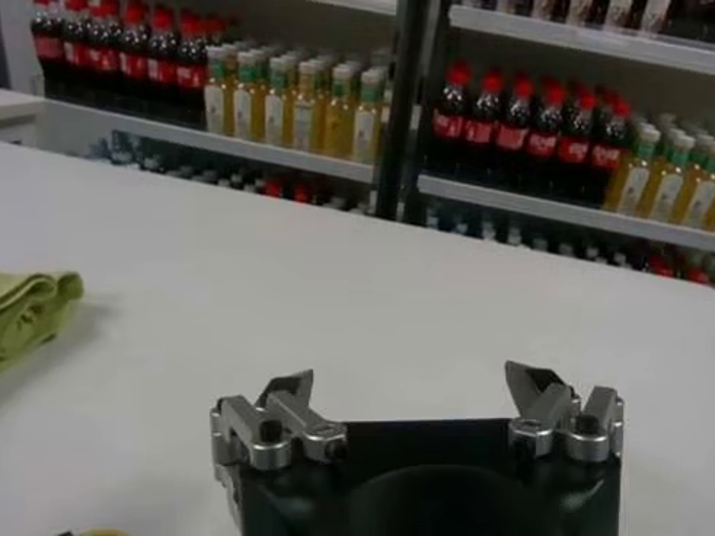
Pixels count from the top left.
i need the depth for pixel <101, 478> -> 28.5 cm.
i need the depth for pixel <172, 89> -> 119.2 cm.
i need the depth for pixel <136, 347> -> 38.4 cm.
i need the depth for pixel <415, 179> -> 109.7 cm.
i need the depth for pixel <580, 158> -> 104.2 cm.
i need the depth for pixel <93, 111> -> 121.5 cm.
